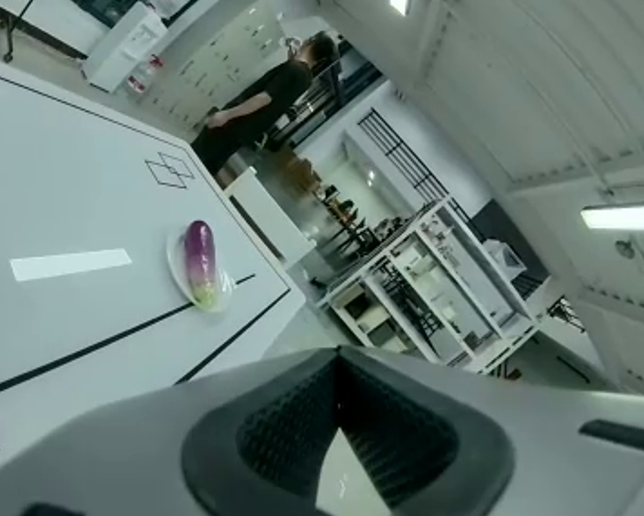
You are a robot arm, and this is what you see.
Q: What's the distance to pixel (x=344, y=58) from the camera position? A rough figure will do. Say it as you would aloud.
A: Four hundred thirty-eight centimetres.
Q: Quick one: depth of pixel (x=328, y=69)? A rough figure will do. Say it as you would aloud.
A: Four hundred forty-nine centimetres.
Q: What's the 3D distance the eggplant at (x=198, y=256) to pixel (x=331, y=4)? A rough figure will do. Say it as you would aloud.
A: Four hundred fifty centimetres.
Q: Am I right that pixel (x=415, y=225) is closer to the camera than the eggplant at (x=198, y=256), or not? Write 1 for yes and 0 for no.
A: 0
Q: If you measured from the camera, would pixel (x=471, y=109) or pixel (x=105, y=272) be closer?
A: Pixel (x=105, y=272).
Q: How far from the camera would you say pixel (x=187, y=84) is? A rough figure will do. Say it as you would aloud.
A: Two hundred fifty centimetres.
Q: More than 700 centimetres between the camera and pixel (x=331, y=4)? Write 1 for yes and 0 for no.
A: 0
